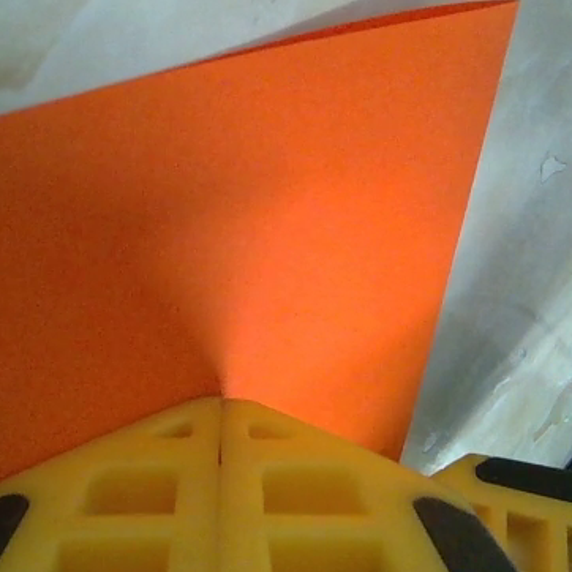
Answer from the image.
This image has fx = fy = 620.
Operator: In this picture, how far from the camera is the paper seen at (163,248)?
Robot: 7.3cm.
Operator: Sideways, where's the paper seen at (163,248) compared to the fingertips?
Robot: Left: 0.7cm.
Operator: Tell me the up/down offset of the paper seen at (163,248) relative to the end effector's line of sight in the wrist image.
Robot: Up: 3.5cm.
